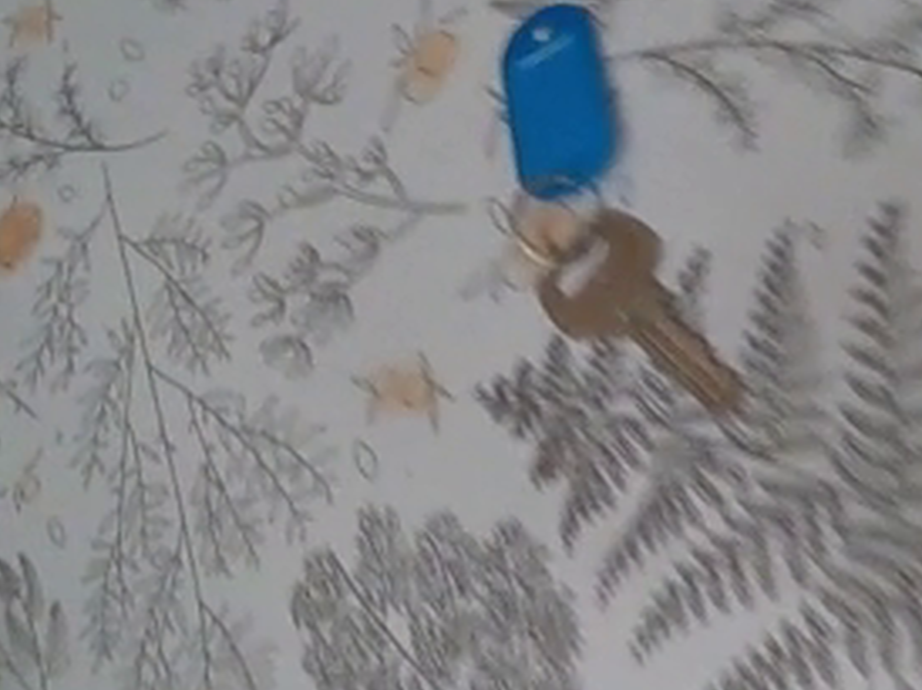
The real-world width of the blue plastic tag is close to 2.3 centimeters.
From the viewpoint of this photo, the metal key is 25.7 centimeters away.
